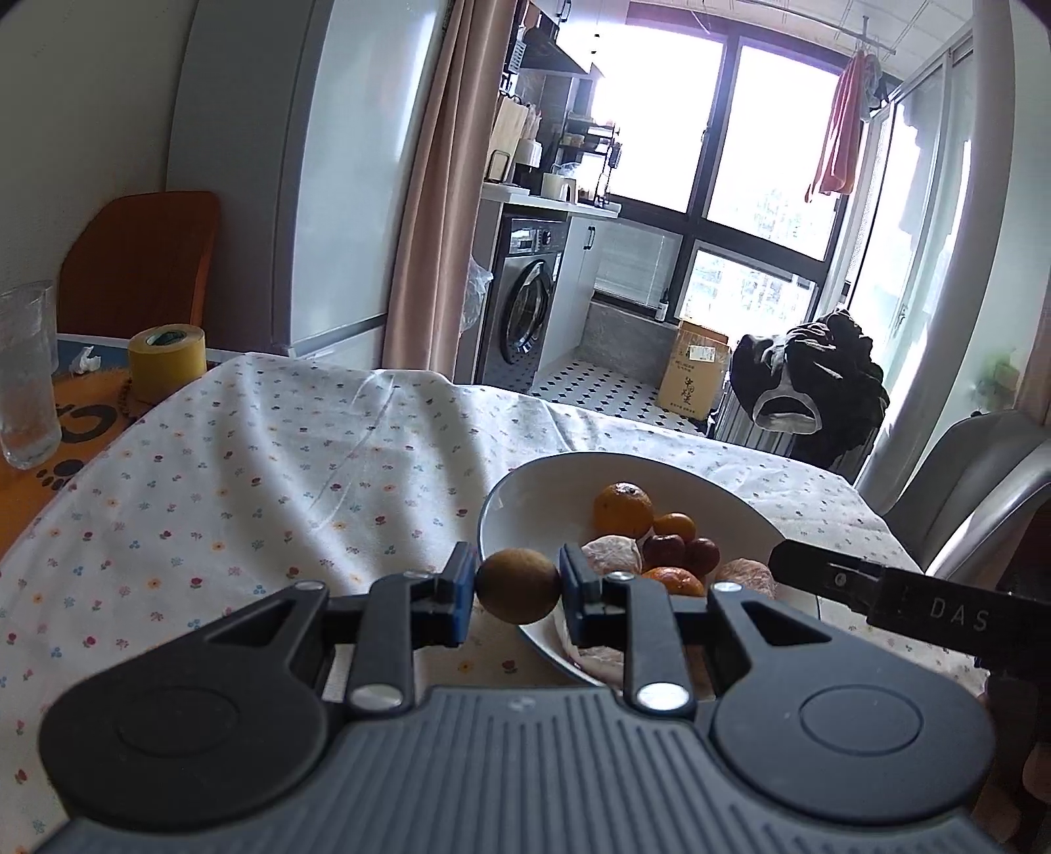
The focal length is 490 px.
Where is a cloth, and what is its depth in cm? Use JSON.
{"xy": [826, 354], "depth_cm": 101.6}
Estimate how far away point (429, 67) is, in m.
0.87
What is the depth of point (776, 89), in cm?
185.2
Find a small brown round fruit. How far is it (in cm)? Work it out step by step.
Location: (516, 582)
Edge pixels: (517, 548), (517, 624)
Size in pixels = 624 − 548 = 76 px
Actual size ≈ 2.1 cm
Depth = focal length × actual size ÷ size in pixels = 490 × 2.1 ÷ 76 = 13.5 cm
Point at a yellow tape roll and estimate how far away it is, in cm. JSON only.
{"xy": [165, 357], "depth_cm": 33.6}
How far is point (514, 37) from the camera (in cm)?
119.3
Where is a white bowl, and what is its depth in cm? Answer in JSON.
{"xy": [538, 508], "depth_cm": 29.7}
